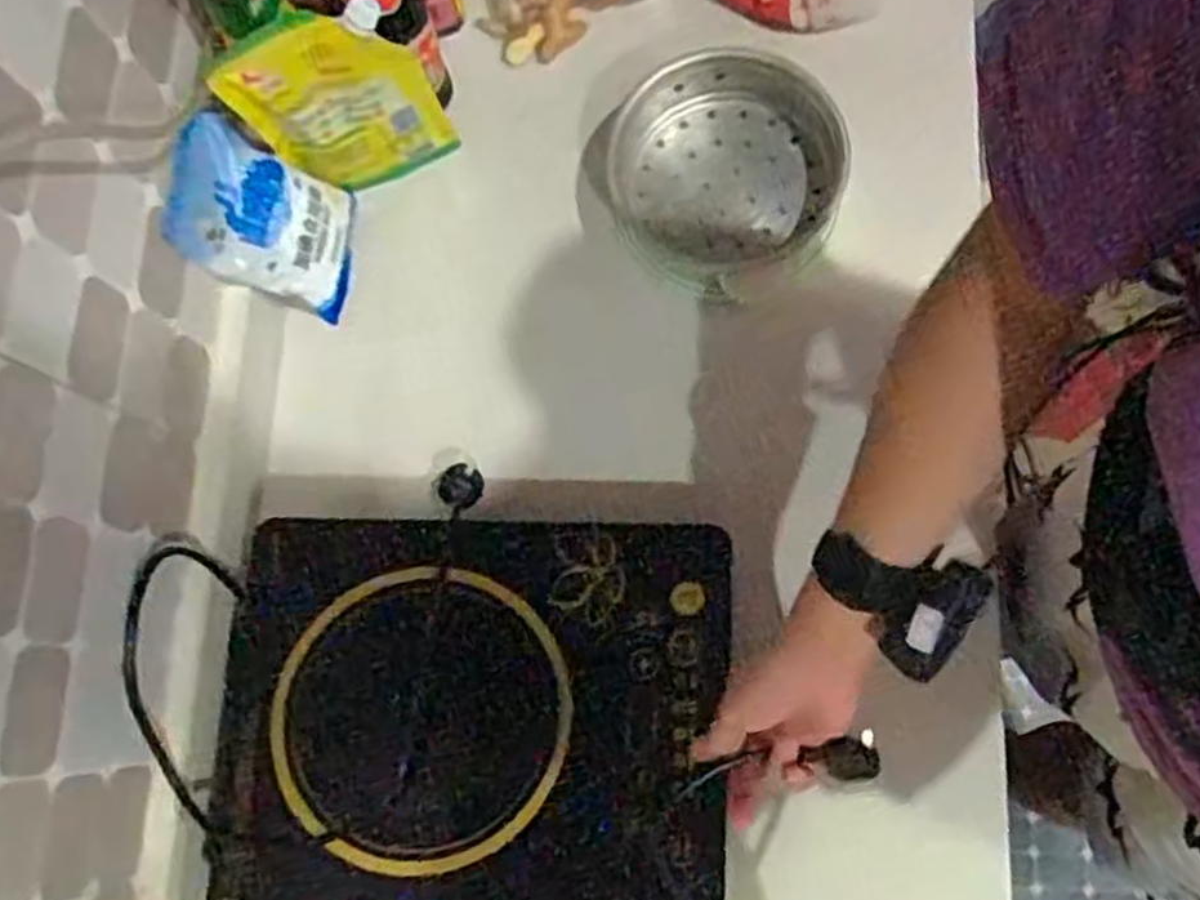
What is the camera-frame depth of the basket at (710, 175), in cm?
78.4
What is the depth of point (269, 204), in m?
0.716
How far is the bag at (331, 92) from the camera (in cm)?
73.3
